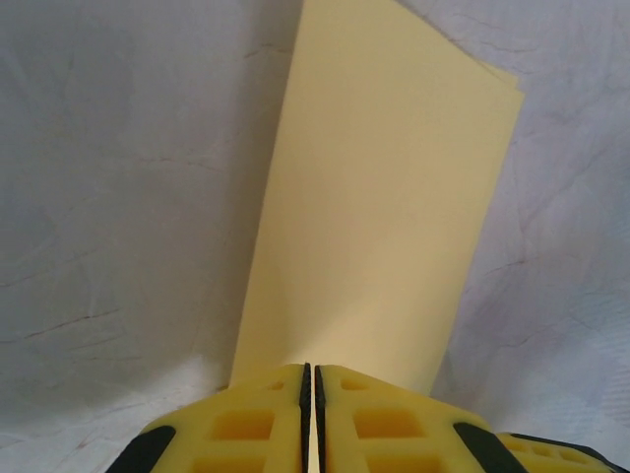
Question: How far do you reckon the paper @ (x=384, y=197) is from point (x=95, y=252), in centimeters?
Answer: 7.6 centimetres

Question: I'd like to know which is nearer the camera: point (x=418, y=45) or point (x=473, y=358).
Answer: point (x=418, y=45)

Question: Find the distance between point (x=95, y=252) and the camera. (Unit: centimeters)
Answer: 7.7 centimetres

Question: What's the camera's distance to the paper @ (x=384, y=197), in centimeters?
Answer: 11.4 centimetres

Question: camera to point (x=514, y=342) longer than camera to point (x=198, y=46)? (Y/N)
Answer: Y

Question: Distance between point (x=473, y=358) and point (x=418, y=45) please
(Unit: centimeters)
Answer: 13.7 centimetres

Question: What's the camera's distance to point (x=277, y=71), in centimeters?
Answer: 8.5 centimetres

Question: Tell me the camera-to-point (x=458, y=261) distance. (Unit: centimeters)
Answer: 14.4 centimetres

